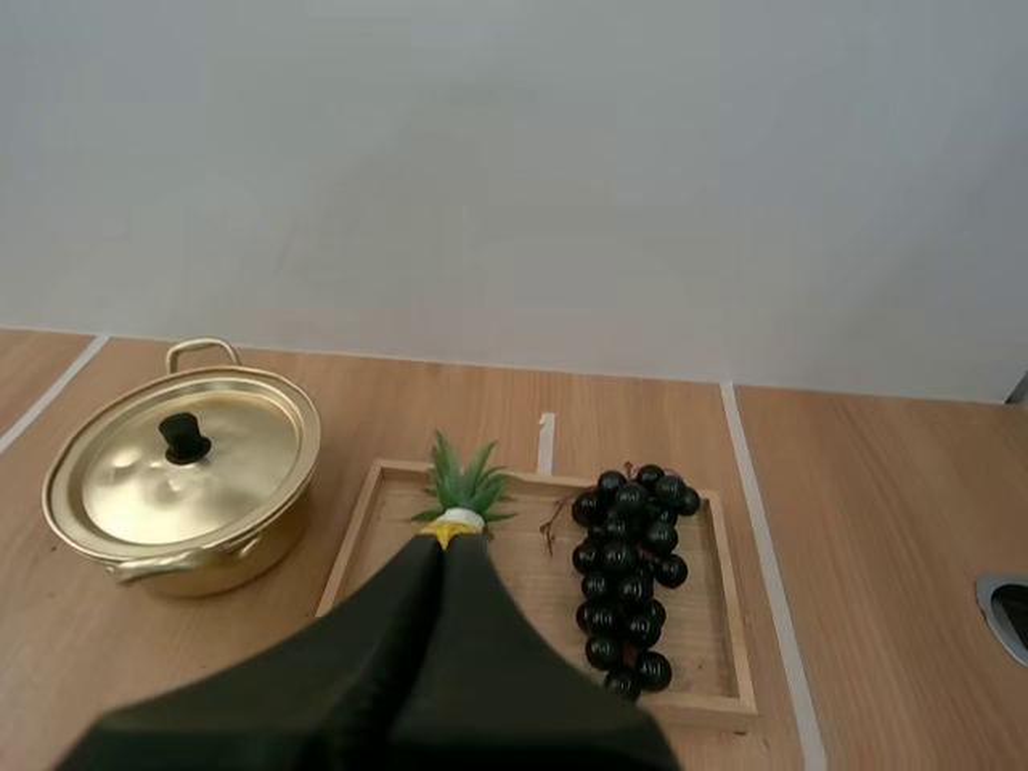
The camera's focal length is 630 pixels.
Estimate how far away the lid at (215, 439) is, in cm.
39.9
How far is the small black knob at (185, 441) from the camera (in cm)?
39.9
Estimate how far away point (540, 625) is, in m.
0.397
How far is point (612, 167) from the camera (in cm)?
46.2
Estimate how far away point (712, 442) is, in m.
0.532
